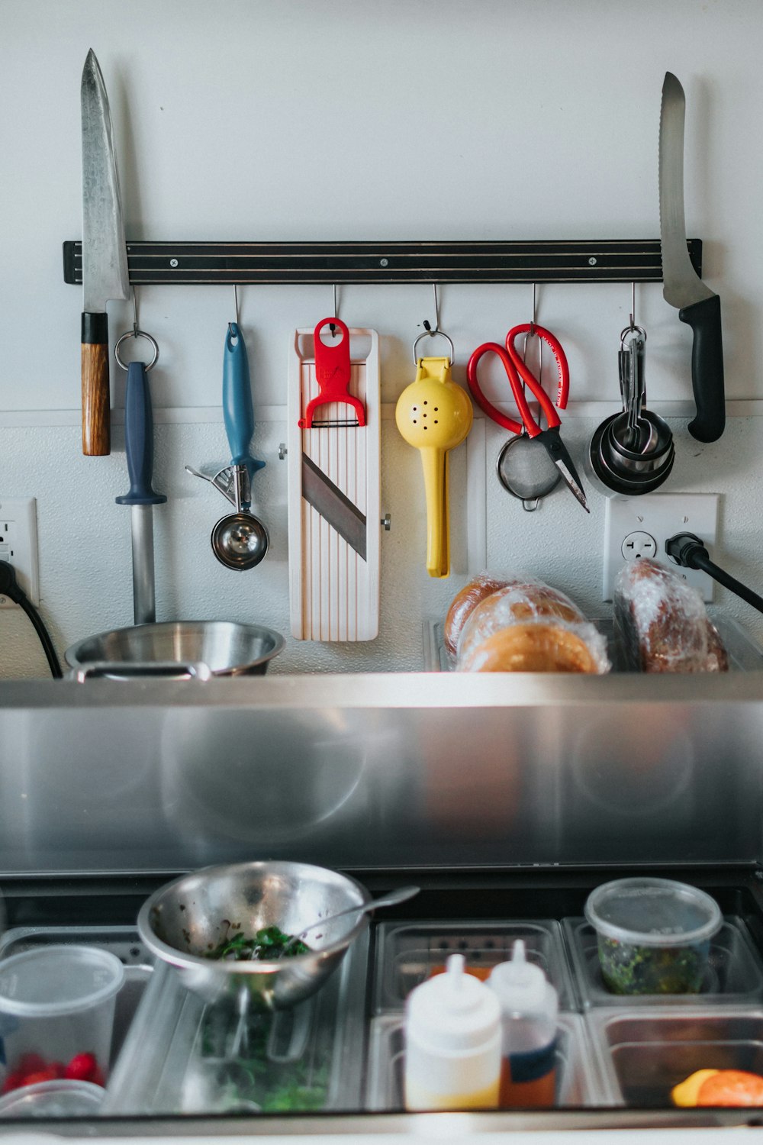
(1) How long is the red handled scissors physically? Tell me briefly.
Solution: 0.20 metres, roughly.
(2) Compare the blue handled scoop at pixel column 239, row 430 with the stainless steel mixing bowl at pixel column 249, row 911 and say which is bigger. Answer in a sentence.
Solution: The blue handled scoop is larger.
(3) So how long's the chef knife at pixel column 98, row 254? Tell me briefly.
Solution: Roughly 0.42 metres at its longest.
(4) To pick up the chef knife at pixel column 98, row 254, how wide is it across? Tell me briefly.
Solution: About 0.04 metres, judging by the image.
